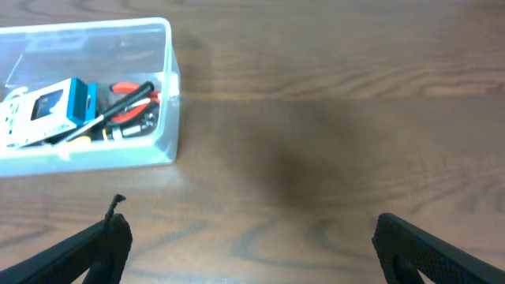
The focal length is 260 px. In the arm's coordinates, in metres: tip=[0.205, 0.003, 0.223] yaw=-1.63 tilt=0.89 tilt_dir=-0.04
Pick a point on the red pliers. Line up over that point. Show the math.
Red pliers: at (144, 105)
Going straight down, the gripper lands at: (255, 258)
Error right in the picture ≈ -0.163 m
Error up in the picture ≈ 0.204 m
Picture right, in the arm's axes = (cos(yaw), sin(yaw)) = (cos(-1.63), sin(-1.63)) = (-0.059, -0.998)
Picture up, in the arm's axes = (-sin(yaw), cos(yaw)) = (0.998, -0.059)
Move = error right × picture right + error up × picture up = -0.163 × (-0.059, -0.998) + 0.204 × (0.998, -0.059) = (0.213, 0.151) m
New position = tip + move = (0.205, 0.003) + (0.213, 0.151) = (0.418, 0.154) m
Length of the move = √(0.213² + 0.151²) = 0.261 m
Lined up to begin with (within 0.02 m)? 0.261 ≥ 0.02, so no
